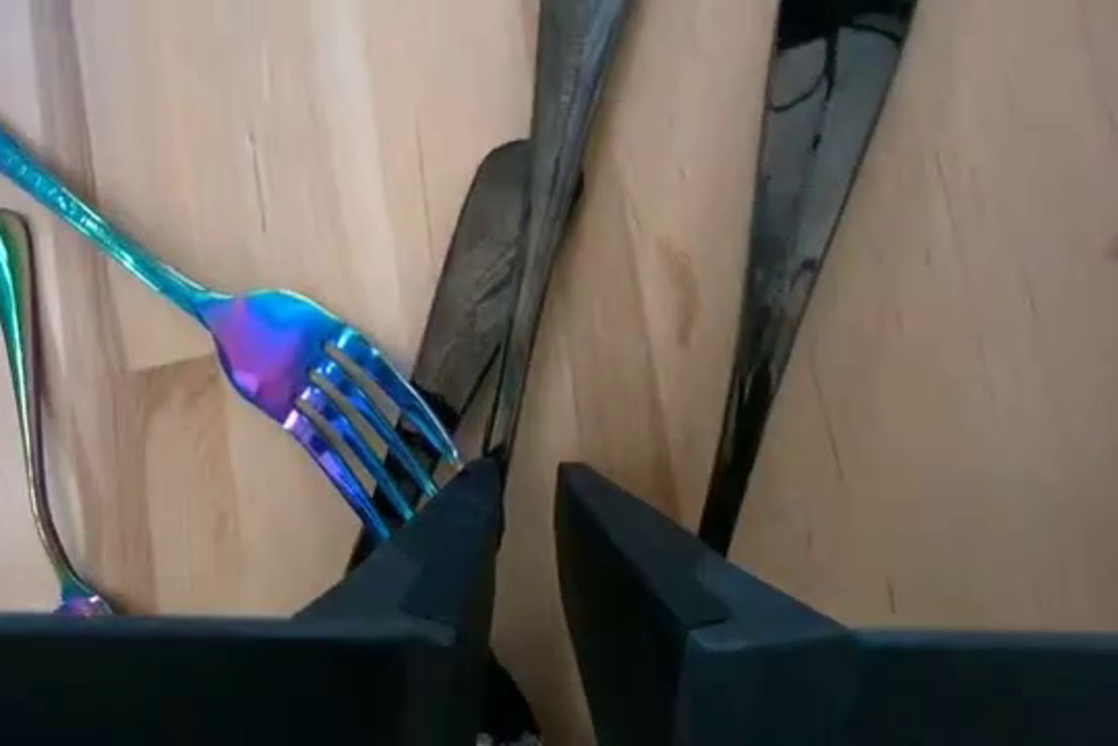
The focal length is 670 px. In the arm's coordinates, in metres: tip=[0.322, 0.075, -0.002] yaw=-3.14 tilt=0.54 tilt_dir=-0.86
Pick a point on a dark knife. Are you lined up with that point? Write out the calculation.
Dark knife: pixel (491, 293)
Where the gripper would land: (527, 495)
Error right in the picture ~ -0.004 m
Error up in the picture ~ 0.032 m
Picture right, in the arm's axes = (cos(yaw), sin(yaw)) = (cos(-3.14), sin(-3.14)) = (-1.000, -0.002)
Picture up, in the arm's axes = (-sin(yaw), cos(yaw)) = (0.002, -1.000)
Move = error right * picture right + error up * picture up = -0.004 * (-1.000, -0.002) + 0.032 * (0.002, -1.000) = (0.004, -0.032) m
New position = tip + move = (0.322, 0.075) + (0.004, -0.032) = (0.326, 0.043) m
Distance to move = sqrt(0.004**2 + (-0.032)**2) = 0.032 m
Lined up (within 0.02 m)? 0.032 >= 0.02, so no
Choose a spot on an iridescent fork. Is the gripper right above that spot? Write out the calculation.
Iridescent fork: pixel (317, 394)
Where the gripper would land: (527, 495)
Error right in the picture ~ -0.038 m
Error up in the picture ~ 0.017 m
Picture right, in the arm's axes = (cos(yaw), sin(yaw)) = (cos(-3.14), sin(-3.14)) = (-1.000, -0.002)
Picture up, in the arm's axes = (-sin(yaw), cos(yaw)) = (0.002, -1.000)
Move = error right * picture right + error up * picture up = -0.038 * (-1.000, -0.002) + 0.017 * (0.002, -1.000) = (0.038, -0.017) m
New position = tip + move = (0.322, 0.075) + (0.038, -0.017) = (0.360, 0.058) m
Distance to move = sqrt(0.038**2 + (-0.017)**2) = 0.042 m
Lined up (within 0.02 m)? 0.042 >= 0.02, so no
